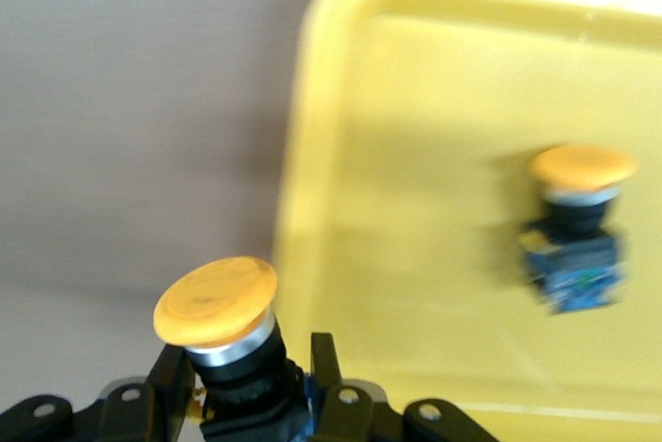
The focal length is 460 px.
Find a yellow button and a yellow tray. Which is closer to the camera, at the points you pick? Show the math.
Yellow button: pixel (215, 305), depth: about 13.7 cm
Yellow tray: pixel (450, 65), depth: about 21.6 cm
Comparison: 13.7 < 21.6
Answer: yellow button
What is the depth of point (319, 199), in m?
0.211
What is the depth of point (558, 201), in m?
0.214
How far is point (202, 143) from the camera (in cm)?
22.6
